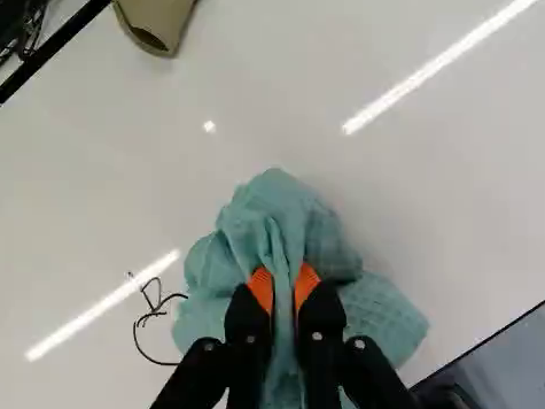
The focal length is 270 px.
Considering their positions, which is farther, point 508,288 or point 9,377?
point 9,377

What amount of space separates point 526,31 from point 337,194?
9.06 inches

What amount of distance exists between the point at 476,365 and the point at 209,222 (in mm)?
994

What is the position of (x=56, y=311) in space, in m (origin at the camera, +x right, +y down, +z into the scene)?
(-0.248, 0.124, 0.311)

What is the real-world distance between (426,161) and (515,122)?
0.265ft

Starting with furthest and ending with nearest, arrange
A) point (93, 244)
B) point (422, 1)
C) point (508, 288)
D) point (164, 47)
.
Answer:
point (164, 47), point (93, 244), point (422, 1), point (508, 288)

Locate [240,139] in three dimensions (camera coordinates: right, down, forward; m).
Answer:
(-0.035, -0.070, 0.309)

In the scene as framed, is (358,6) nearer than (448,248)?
No

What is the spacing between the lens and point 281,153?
0.291m

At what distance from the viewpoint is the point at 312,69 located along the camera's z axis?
30.6 centimetres

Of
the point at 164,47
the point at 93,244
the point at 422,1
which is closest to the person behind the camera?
the point at 422,1

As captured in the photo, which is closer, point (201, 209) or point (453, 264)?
point (453, 264)

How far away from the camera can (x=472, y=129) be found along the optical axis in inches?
9.70

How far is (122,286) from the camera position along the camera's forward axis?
0.300 m

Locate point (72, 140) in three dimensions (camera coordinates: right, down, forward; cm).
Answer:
(-26.2, -8.3, 37.3)

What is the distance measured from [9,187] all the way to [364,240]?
1.517 ft

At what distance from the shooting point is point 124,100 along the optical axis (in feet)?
1.205

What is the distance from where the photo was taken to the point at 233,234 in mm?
162

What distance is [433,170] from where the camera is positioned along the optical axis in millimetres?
247

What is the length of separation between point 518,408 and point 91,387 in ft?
3.688

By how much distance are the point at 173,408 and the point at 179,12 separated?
405 mm

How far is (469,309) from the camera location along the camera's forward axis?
21.1 cm

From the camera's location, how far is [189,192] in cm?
30.9
